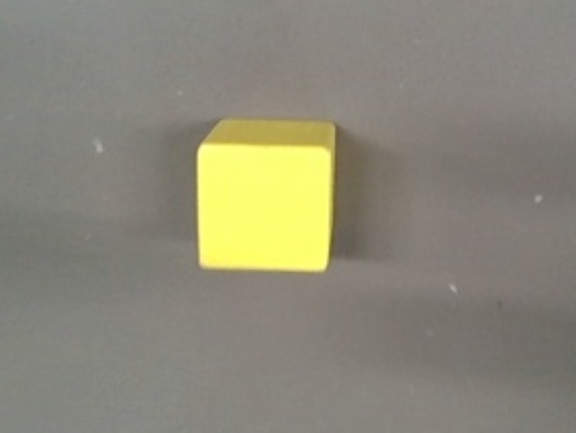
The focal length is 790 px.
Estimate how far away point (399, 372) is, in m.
0.369
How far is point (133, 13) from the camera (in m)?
0.326
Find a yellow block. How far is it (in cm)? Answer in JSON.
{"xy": [266, 172], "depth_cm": 29.4}
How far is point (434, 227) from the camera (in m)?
0.350
